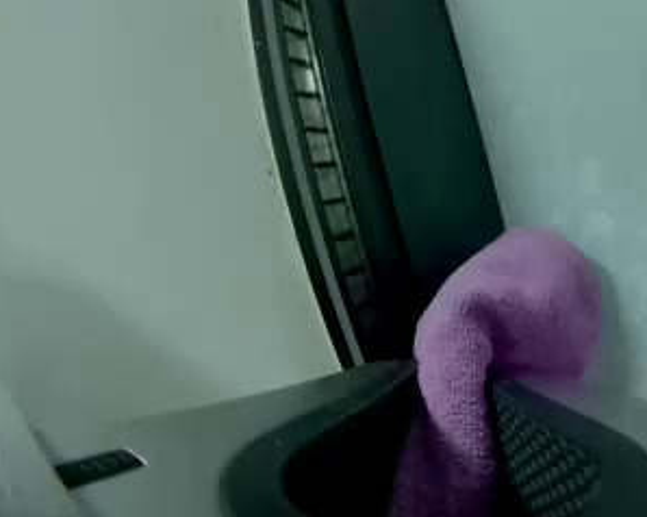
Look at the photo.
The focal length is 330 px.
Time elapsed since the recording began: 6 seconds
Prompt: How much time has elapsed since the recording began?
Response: 6 seconds have elapsed since the recording began.

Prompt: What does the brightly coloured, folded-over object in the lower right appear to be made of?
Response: Fuzzy fabric, possibly microfibre

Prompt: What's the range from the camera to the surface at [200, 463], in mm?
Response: 62 millimetres

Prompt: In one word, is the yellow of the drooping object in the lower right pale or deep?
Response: Purple

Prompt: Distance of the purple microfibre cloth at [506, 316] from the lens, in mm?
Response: 100 millimetres

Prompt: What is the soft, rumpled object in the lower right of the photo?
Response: A cloth

